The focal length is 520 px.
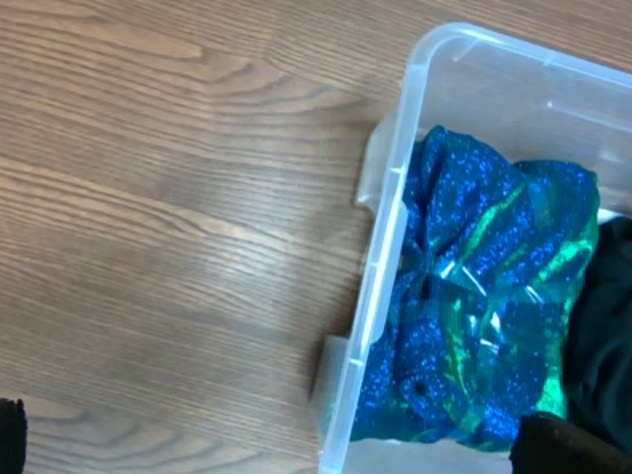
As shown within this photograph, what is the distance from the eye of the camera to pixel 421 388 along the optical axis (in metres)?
0.324

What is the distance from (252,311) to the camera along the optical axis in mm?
390

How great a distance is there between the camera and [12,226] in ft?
1.180

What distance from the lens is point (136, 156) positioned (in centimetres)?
38.0

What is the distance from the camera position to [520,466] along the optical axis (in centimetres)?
9.7

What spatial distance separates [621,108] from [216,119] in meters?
0.267

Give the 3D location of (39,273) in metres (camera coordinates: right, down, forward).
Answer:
(-0.201, 0.026, 0.362)

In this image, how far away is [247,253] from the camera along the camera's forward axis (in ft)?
1.286

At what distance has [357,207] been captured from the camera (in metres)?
0.411

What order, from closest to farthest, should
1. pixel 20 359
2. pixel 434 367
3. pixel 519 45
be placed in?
1. pixel 519 45
2. pixel 434 367
3. pixel 20 359

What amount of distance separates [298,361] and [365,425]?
77mm

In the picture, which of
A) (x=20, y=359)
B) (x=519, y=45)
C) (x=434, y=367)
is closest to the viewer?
(x=519, y=45)

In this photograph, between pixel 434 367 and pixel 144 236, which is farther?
pixel 144 236

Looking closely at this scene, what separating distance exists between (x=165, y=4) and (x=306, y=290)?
245 mm

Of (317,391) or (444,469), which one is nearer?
(444,469)

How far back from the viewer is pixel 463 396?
33.2 cm

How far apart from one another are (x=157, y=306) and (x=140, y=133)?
13.0cm

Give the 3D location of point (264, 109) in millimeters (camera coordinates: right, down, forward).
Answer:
(-40, -98, 401)

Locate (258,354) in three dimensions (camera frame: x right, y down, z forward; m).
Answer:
(-0.044, 0.089, 0.389)

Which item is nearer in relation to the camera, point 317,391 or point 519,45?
point 519,45

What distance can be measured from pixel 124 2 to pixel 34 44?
7.4cm

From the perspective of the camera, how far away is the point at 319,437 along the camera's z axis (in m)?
0.394

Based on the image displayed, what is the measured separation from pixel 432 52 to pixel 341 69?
14.3 cm
